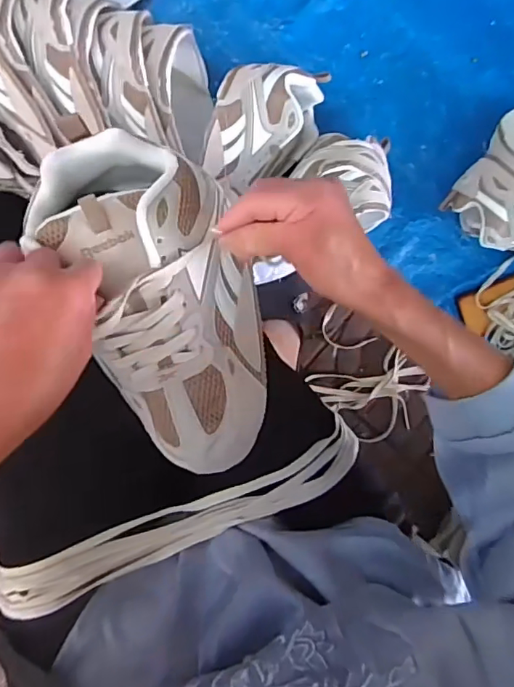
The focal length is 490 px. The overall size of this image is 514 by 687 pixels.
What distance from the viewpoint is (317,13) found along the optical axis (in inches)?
27.39

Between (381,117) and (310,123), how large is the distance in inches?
5.94

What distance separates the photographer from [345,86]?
2.333 ft

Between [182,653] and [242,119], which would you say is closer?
[182,653]

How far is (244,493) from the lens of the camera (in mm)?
397

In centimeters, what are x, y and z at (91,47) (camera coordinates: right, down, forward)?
(-18.6, -33.4, 53.4)

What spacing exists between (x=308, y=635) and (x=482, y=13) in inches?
34.36

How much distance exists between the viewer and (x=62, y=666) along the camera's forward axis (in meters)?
0.387

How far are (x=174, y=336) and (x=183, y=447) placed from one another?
78 millimetres

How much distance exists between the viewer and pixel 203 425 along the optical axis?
35.4 centimetres

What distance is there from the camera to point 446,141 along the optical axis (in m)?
0.740

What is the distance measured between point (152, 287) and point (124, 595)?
9.20 inches

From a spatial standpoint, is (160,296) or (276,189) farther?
(160,296)

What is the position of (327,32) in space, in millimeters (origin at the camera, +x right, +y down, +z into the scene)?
(107, -476, 699)

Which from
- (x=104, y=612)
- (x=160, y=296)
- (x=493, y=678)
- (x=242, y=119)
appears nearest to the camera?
(x=493, y=678)

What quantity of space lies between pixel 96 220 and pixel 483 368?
266 millimetres

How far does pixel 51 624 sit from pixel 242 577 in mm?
148

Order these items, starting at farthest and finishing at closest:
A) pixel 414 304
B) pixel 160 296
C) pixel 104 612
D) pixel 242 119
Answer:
pixel 242 119, pixel 104 612, pixel 160 296, pixel 414 304

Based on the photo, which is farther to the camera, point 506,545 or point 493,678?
point 506,545

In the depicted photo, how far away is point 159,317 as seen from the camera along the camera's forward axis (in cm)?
33.6

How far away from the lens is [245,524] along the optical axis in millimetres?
395

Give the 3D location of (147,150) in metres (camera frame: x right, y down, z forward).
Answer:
(-0.075, -0.133, 0.330)

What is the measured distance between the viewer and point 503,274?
30.70 inches
